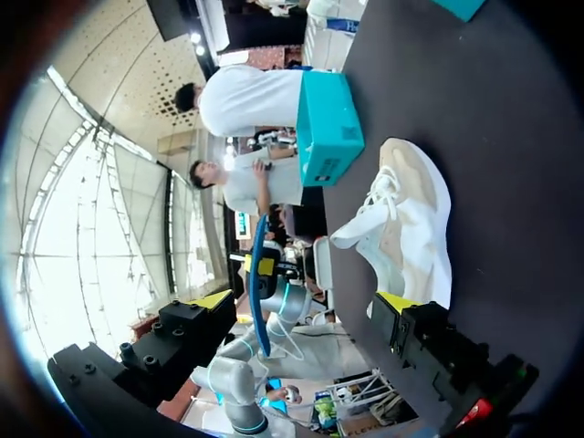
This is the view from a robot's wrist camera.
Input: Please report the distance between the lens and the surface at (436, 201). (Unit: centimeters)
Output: 21.3 cm
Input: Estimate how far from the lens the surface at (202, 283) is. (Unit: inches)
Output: 253.8 in
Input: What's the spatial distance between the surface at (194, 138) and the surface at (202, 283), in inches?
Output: 213.0 in
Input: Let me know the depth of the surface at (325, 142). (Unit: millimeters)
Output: 448 mm
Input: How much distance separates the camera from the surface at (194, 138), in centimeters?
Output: 547.0 cm
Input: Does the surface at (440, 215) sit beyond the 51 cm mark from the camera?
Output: Nope
